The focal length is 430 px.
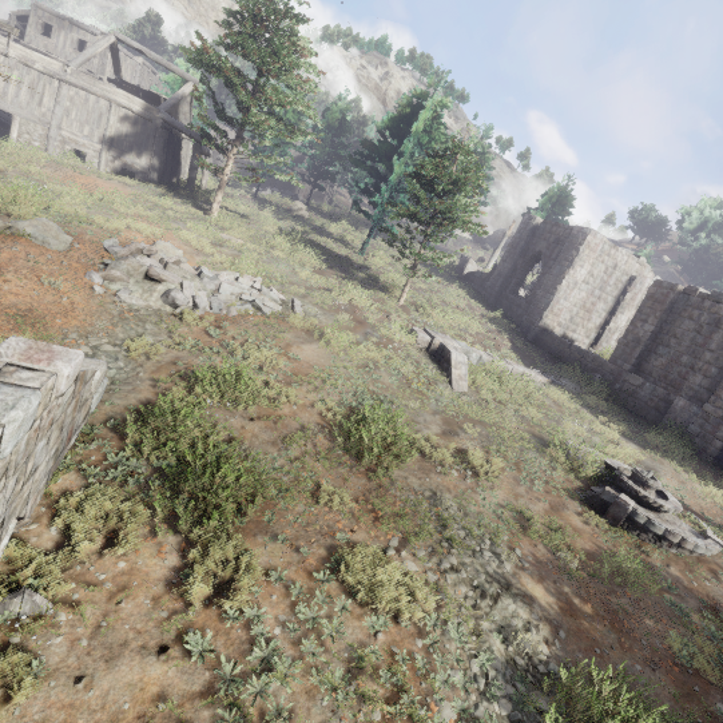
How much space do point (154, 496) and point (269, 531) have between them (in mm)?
1803

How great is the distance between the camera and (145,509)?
6.56 meters

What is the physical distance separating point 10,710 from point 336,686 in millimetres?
3197

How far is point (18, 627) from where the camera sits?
15.9 feet

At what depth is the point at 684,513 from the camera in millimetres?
11354

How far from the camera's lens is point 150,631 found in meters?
5.20

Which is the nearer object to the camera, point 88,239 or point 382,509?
point 382,509

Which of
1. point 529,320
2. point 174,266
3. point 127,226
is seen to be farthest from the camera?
point 529,320

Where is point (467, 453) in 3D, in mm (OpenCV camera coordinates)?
(2679, 2314, 10626)

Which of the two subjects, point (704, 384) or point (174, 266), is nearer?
point (174, 266)

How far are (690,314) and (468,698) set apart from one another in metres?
18.5

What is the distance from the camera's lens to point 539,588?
7.46 meters

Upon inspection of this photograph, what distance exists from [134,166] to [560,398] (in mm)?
25606

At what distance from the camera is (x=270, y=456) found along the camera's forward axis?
851cm

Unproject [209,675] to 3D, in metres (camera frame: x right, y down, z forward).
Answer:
(-1.69, 3.52, 4.95)

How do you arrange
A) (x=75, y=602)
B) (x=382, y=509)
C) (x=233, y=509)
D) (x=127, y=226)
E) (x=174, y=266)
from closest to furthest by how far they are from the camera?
(x=75, y=602), (x=233, y=509), (x=382, y=509), (x=174, y=266), (x=127, y=226)

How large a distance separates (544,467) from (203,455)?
8.82 metres

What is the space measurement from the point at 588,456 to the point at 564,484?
1680 mm

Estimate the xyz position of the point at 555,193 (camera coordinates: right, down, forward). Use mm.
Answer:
(18314, -15853, 39037)

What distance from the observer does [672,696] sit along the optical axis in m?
6.14

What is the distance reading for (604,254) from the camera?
23811 millimetres

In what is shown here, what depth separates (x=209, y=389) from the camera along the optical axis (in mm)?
8952

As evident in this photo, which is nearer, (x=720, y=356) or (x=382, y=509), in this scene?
(x=382, y=509)
